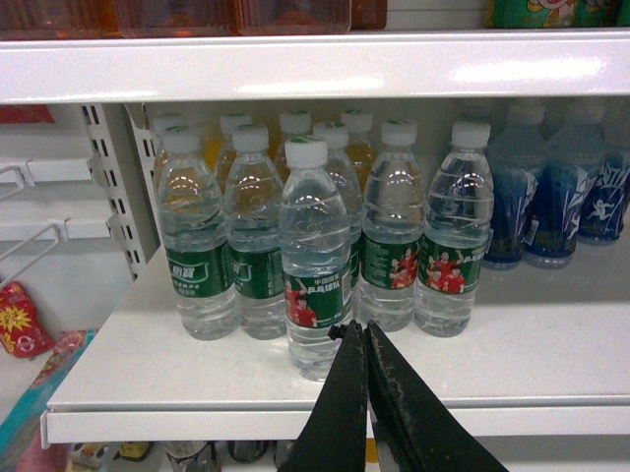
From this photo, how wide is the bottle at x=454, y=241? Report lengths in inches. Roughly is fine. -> 2 in.
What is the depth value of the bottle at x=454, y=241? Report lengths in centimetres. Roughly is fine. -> 37 cm.
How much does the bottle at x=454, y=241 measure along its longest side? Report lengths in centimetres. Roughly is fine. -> 22 cm.
